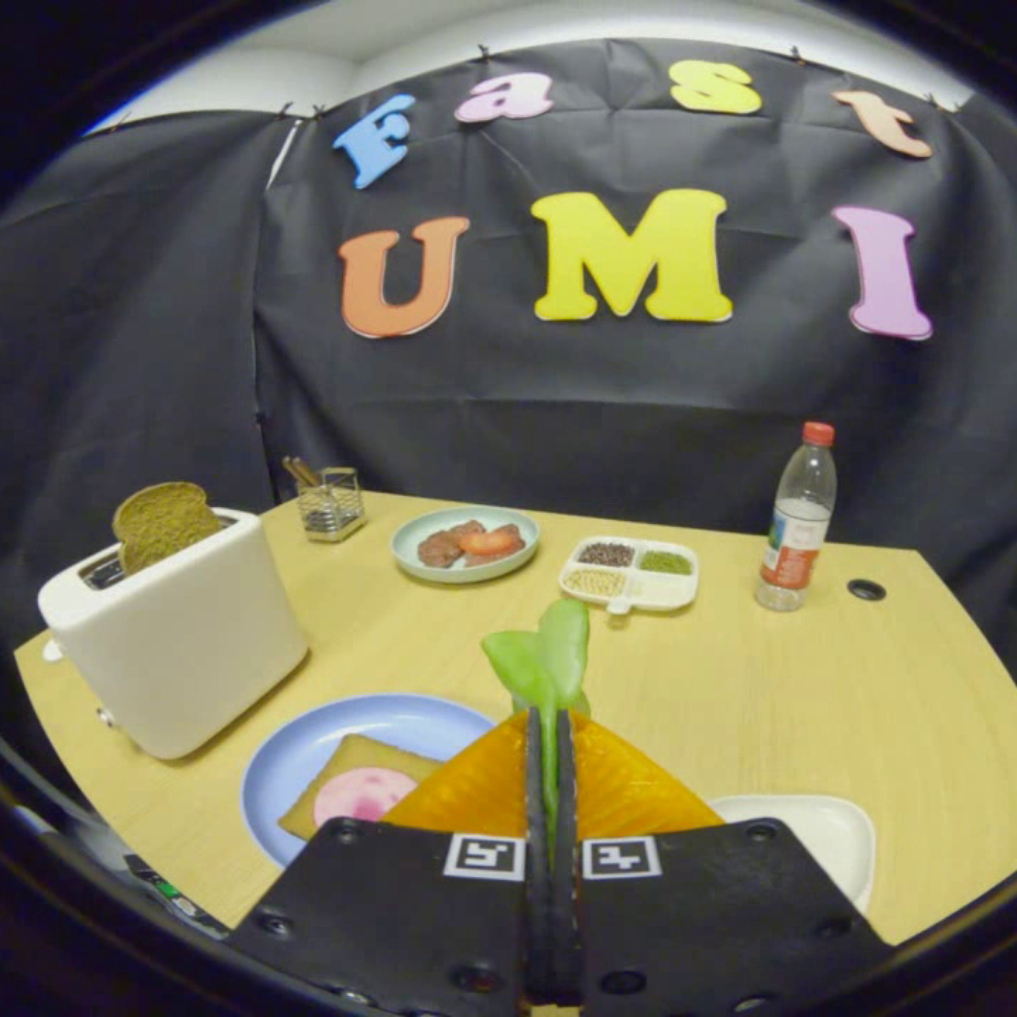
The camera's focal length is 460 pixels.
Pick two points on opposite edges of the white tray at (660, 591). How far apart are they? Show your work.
Real size ≈ 16.8 cm
Edges: (562, 567), (696, 586)
Size in the image = √((696 - 562)² + (586 - 567)²) = 135 px
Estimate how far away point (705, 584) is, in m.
0.55
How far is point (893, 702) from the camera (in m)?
0.29
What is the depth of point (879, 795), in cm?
20.0
